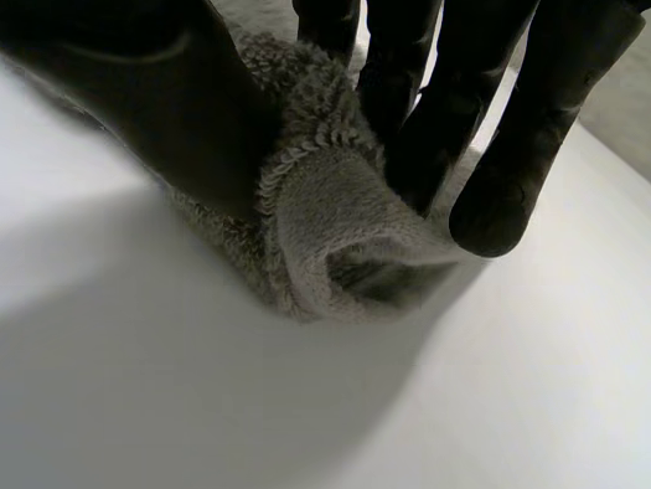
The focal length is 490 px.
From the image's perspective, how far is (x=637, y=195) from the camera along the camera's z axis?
449 millimetres

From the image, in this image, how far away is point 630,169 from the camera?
548 millimetres

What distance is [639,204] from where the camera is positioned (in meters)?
0.43

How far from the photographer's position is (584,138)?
0.51 meters

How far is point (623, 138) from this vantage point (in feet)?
1.80

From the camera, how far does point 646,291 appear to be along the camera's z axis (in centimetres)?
30.2

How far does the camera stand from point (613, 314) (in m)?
0.27

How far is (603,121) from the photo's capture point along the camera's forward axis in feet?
1.82

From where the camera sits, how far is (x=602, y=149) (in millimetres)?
542
